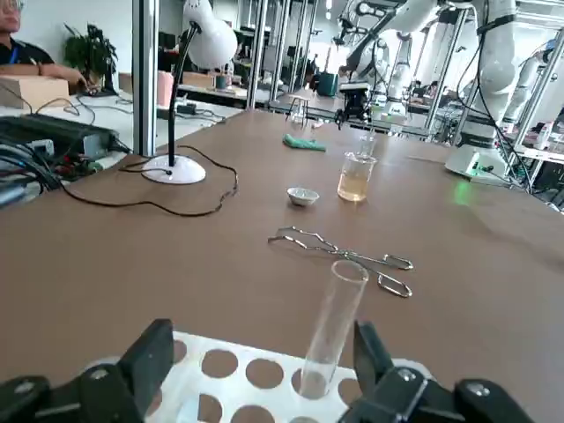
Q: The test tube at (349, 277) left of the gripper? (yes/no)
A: No.
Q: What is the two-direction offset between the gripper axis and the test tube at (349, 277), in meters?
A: right: 0.040, up: 0.020
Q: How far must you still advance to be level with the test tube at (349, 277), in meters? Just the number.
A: 0.012
